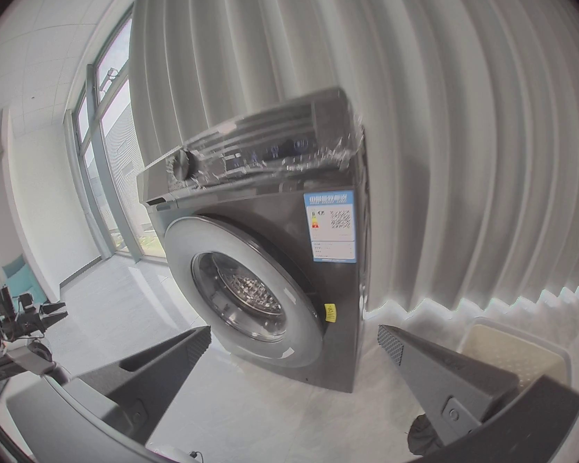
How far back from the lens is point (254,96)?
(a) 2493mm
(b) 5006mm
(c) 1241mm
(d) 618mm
(d)
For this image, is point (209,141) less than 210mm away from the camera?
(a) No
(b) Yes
(a)
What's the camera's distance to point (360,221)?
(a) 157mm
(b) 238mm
(b)
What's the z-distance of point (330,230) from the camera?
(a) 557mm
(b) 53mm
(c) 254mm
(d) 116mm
(c)
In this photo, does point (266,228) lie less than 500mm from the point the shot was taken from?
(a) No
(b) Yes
(b)
